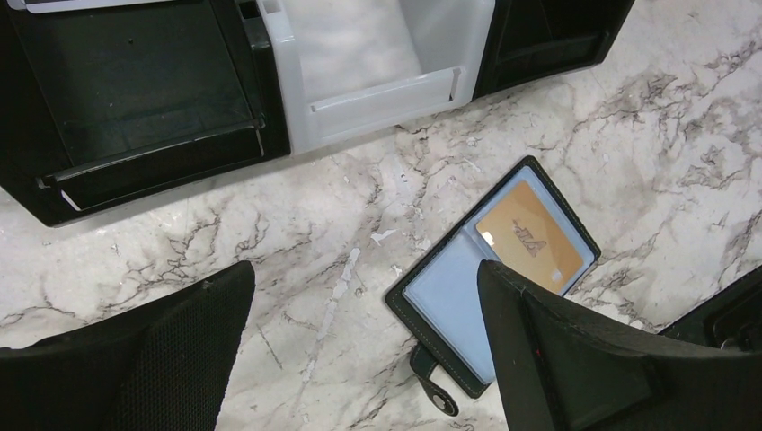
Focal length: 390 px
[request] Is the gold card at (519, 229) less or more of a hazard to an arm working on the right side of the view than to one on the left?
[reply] more
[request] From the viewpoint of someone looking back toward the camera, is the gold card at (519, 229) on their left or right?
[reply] left
